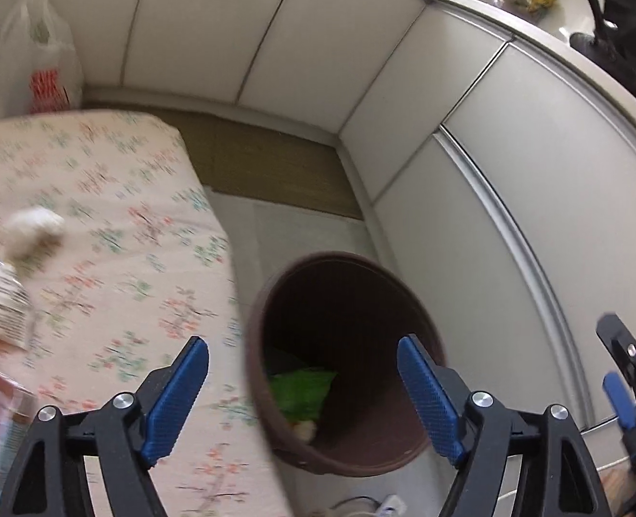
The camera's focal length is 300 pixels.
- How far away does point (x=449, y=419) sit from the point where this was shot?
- The camera sees point (x=449, y=419) at a depth of 67 mm.
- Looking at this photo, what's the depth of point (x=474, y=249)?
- In camera coordinates, point (x=474, y=249) has a depth of 547 mm.
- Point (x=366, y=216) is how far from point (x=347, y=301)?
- The distance from point (x=347, y=301) to point (x=366, y=216) is 571 mm.
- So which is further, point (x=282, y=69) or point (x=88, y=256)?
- Between point (x=282, y=69) and point (x=88, y=256), the one lying at greater depth is point (x=282, y=69).
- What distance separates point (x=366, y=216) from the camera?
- Point (x=366, y=216) is at a depth of 935 mm.
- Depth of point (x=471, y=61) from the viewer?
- From where the picture was taken, point (x=471, y=61) is about 533 mm away.
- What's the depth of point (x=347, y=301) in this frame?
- The image puts point (x=347, y=301) at a depth of 411 mm.
